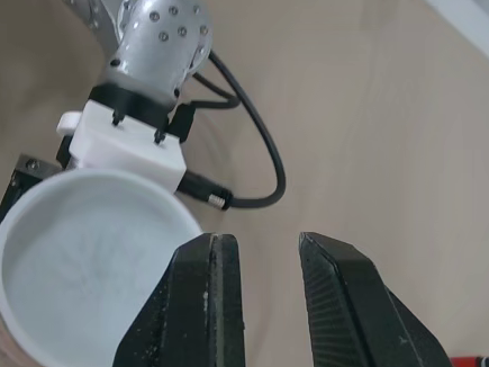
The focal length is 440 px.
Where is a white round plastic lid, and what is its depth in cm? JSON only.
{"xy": [83, 248], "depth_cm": 13.8}
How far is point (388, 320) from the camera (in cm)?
6.6
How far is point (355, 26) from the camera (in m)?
0.539
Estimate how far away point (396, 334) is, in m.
0.064
